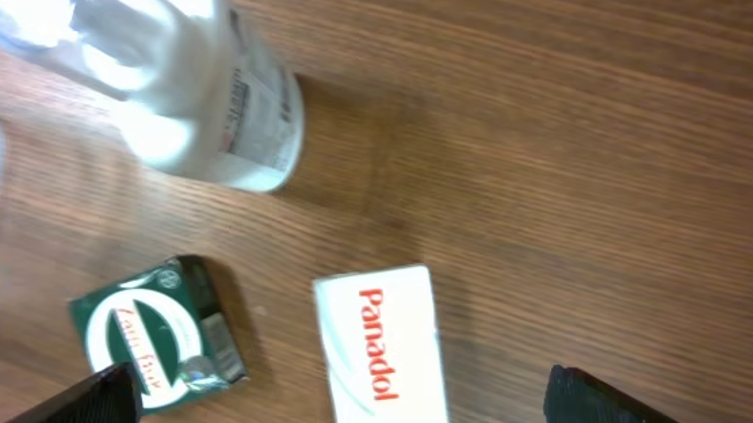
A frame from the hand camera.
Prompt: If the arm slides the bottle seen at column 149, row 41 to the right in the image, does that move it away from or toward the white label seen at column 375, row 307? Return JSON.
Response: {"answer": "toward"}

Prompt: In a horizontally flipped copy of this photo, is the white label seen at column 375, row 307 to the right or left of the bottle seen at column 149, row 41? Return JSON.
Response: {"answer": "left"}

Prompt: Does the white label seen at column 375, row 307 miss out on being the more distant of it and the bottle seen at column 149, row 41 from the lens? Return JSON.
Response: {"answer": "no"}

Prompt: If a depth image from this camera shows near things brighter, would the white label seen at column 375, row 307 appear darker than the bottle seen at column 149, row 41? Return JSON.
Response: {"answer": "yes"}

